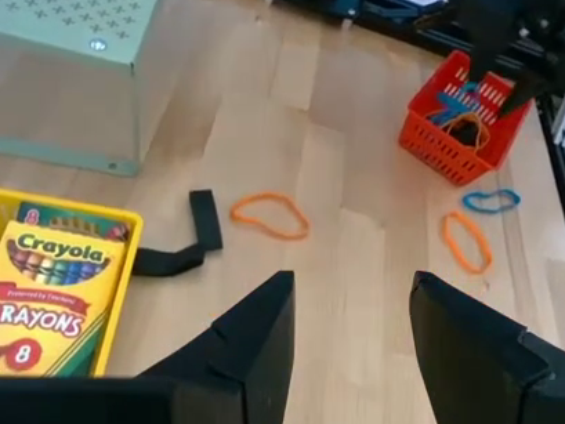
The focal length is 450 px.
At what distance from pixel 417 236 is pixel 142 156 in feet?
0.861

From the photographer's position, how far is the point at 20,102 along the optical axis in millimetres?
390

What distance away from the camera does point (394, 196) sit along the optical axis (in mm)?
443

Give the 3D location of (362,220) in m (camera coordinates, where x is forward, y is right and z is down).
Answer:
(0.419, 0.076, 0.008)

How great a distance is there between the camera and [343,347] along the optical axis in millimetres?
348

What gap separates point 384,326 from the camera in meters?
0.366

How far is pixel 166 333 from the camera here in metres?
0.321

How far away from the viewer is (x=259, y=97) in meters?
0.469

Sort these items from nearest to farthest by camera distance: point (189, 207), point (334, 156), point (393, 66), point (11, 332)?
point (11, 332), point (189, 207), point (334, 156), point (393, 66)

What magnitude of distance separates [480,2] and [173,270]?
1.009ft

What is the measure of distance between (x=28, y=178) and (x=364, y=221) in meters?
0.283

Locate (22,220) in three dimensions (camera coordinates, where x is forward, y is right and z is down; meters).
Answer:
(0.293, -0.165, 0.005)

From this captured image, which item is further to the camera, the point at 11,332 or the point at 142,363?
the point at 142,363

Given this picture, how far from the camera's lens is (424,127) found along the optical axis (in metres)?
0.450

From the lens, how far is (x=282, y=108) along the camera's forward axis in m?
0.470

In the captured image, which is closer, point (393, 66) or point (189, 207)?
point (189, 207)

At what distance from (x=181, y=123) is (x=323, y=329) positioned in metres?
0.228

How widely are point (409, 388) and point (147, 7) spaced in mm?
334

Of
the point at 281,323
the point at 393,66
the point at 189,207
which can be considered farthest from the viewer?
the point at 393,66

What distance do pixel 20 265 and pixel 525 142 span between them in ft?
1.807

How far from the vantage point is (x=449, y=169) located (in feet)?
1.530

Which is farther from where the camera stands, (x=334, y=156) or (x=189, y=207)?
(x=334, y=156)

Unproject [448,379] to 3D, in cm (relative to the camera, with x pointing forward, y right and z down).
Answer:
(8.1, 3.1, 3.1)
